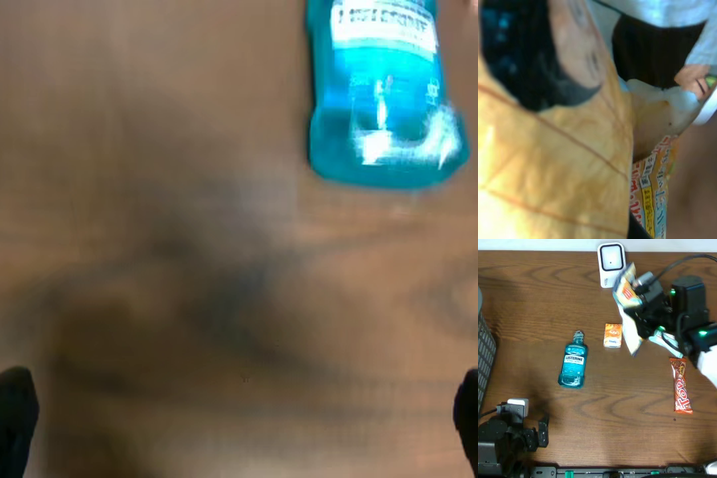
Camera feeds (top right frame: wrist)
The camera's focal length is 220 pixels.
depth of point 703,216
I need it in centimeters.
roughly 28.4 cm
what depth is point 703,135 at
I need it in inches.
roughly 13.3 in
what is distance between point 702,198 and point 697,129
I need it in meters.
roughly 0.104 m
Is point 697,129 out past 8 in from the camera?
yes
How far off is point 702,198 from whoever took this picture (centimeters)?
roughly 29.5 cm
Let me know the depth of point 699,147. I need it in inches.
roughly 13.0 in
